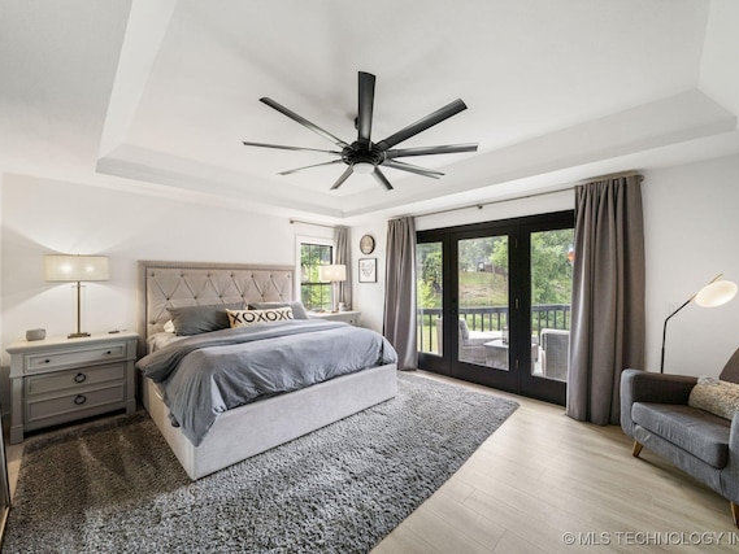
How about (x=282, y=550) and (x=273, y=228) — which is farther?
(x=273, y=228)

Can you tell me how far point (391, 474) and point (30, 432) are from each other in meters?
3.13

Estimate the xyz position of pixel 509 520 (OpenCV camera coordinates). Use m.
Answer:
(0.82, 1.42, 1.73)

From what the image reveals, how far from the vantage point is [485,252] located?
3951mm

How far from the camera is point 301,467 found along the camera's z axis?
2.24 metres

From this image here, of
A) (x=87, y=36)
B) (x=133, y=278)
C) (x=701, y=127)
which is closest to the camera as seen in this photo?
(x=87, y=36)

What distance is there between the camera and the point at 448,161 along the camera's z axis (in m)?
3.48

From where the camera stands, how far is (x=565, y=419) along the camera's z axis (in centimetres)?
296

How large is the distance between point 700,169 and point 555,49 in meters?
1.94

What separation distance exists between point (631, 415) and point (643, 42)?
2491 mm

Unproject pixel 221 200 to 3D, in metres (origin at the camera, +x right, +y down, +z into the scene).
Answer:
(-1.83, -0.96, 3.88)

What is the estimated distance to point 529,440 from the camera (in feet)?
8.48

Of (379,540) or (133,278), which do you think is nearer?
(379,540)

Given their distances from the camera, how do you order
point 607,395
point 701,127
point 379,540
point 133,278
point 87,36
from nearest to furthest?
point 87,36 < point 379,540 < point 701,127 < point 607,395 < point 133,278

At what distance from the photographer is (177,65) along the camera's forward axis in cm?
192

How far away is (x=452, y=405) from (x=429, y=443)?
2.73ft

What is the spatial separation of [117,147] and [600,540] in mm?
4699

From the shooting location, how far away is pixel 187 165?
3.43m

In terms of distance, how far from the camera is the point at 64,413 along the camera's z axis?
2842mm

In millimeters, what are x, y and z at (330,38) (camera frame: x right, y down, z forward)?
(-208, -1316, 1684)

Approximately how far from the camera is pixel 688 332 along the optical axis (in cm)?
253

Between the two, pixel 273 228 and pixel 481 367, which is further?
pixel 273 228

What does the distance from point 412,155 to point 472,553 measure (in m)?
2.41
